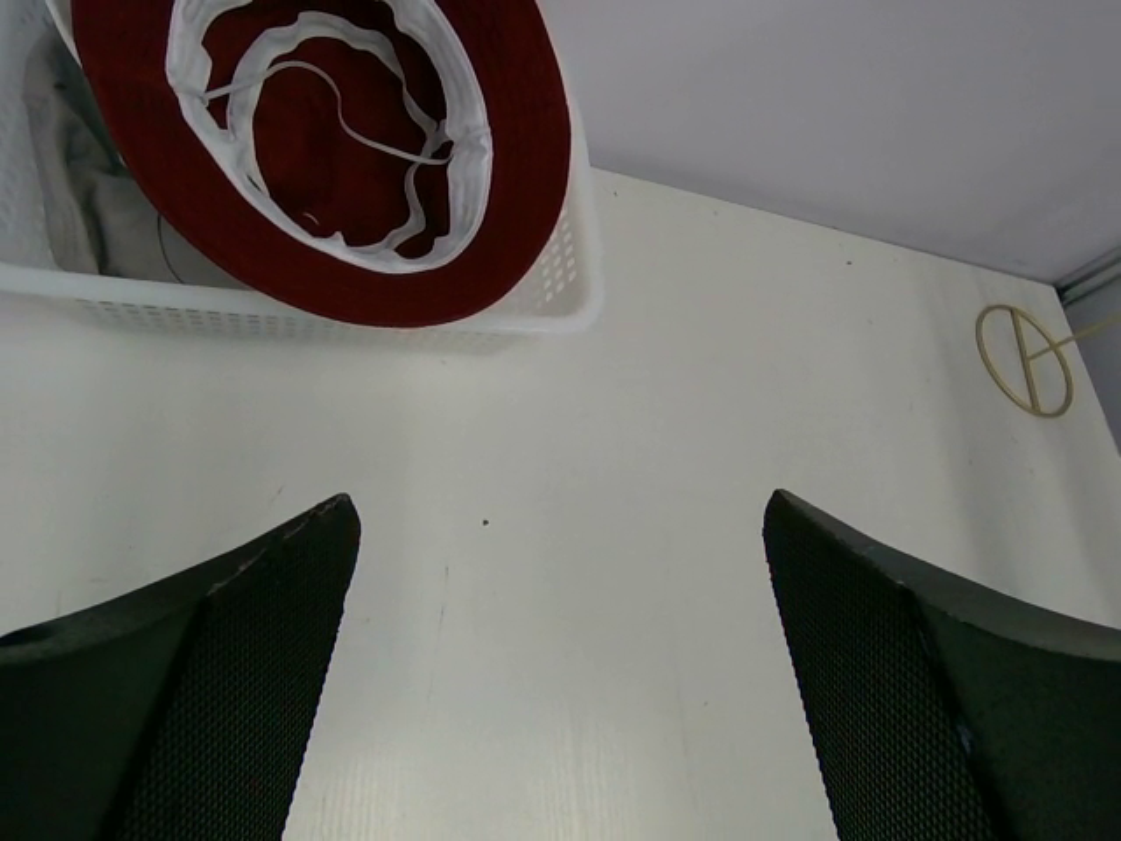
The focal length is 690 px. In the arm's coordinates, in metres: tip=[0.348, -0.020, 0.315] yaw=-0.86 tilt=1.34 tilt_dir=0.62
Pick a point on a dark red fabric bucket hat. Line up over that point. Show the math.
Dark red fabric bucket hat: pixel (510, 211)
Spot straight below the gripper: (384, 664)
Gap right in the picture ≈ 0.033 m
Gap up in the picture ≈ 0.247 m
Picture right, in the arm's axes = (cos(yaw), sin(yaw)) = (cos(-0.86), sin(-0.86)) = (0.652, -0.758)
Picture up, in the arm's axes = (-sin(yaw), cos(yaw)) = (0.758, 0.652)
Move = gap right × picture right + gap up × picture up = 0.033 × (0.652, -0.758) + 0.247 × (0.758, 0.652) = (0.209, 0.136) m
New position = tip + move = (0.348, -0.020) + (0.209, 0.136) = (0.557, 0.116) m
Distance to move = √(0.209² + 0.136²) = 0.249 m
Already lined up (within 0.02 m)? 0.249 ≥ 0.02, so no
